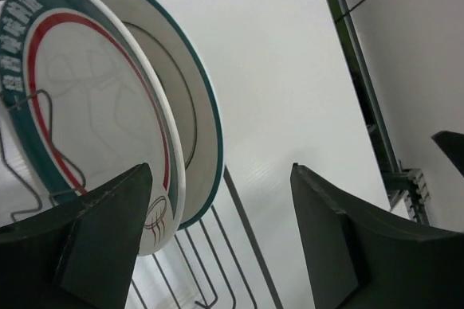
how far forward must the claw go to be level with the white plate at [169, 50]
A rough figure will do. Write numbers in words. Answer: three inches
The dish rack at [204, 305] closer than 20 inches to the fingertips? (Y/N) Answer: Y
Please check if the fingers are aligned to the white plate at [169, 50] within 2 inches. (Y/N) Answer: Y
